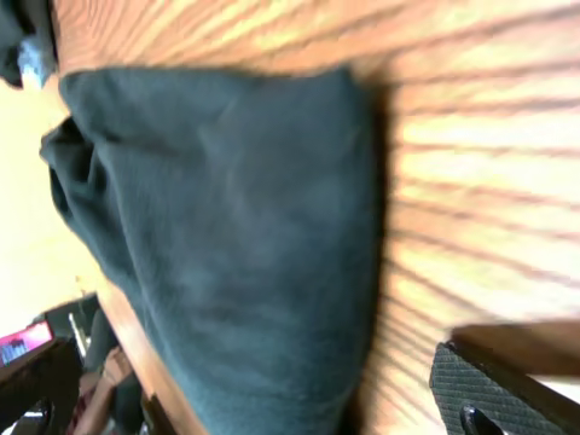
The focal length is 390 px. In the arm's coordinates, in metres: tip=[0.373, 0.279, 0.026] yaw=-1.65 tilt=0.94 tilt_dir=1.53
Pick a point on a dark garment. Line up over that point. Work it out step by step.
Dark garment: pixel (214, 164)
Spot straight below the gripper: (337, 316)
Offset right in the image ≈ -0.054 m
Offset up in the image ≈ 0.030 m
Image right, in the arm's axes = (cos(yaw), sin(yaw)) = (cos(-1.65), sin(-1.65)) = (-0.079, -0.997)
Image up, in the arm's axes = (-sin(yaw), cos(yaw)) = (0.997, -0.079)
Move = offset right × image right + offset up × image up = -0.054 × (-0.079, -0.997) + 0.030 × (0.997, -0.079) = (0.034, 0.051) m
Target = tip + move = (0.373, 0.279) + (0.034, 0.051) = (0.407, 0.330) m
Length of the move = √(0.034² + 0.051²) = 0.061 m
Lined up before the move (within 0.02 m)? 0.061 ≥ 0.02, so no
